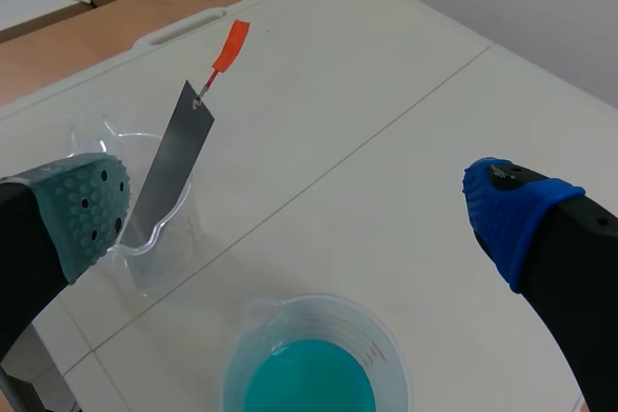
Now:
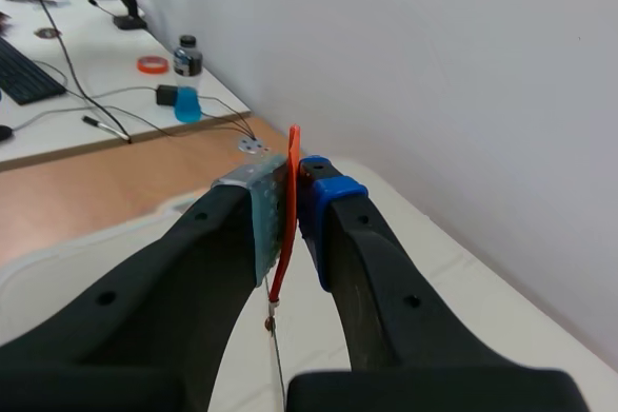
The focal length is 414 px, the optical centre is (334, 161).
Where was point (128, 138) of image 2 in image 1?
[91, 1]
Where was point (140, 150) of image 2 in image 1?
[107, 11]
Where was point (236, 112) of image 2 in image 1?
out of view
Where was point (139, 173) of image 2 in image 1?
[113, 36]
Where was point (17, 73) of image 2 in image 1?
out of view
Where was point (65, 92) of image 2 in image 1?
out of view
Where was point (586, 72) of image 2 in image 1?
out of view
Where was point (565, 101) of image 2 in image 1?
out of view
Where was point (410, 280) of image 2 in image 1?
on the gripper
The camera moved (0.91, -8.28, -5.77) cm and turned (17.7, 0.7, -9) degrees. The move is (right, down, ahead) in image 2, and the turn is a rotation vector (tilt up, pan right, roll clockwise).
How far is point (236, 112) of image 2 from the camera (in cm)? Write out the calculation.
Match in image 1: out of view, so can't triangulate
Depth by eye ≈ 114.2 cm
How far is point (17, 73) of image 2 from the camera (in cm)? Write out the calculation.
Match in image 1: out of view, so can't triangulate
Depth by eye ≈ 106.4 cm
